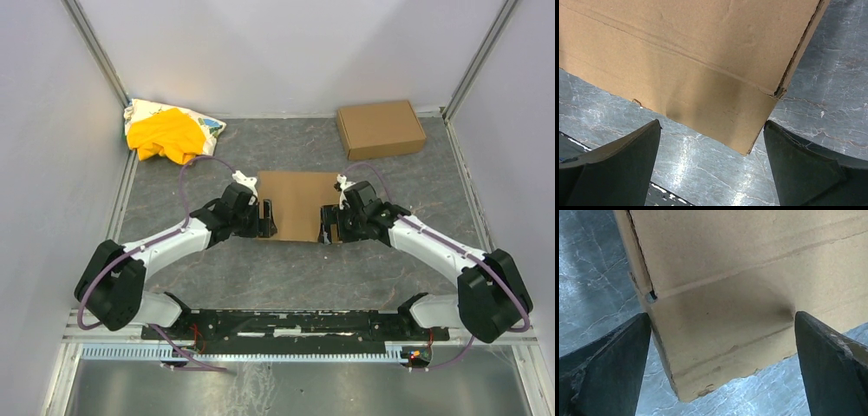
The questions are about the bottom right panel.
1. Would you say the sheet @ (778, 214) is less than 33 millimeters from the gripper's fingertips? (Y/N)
N.
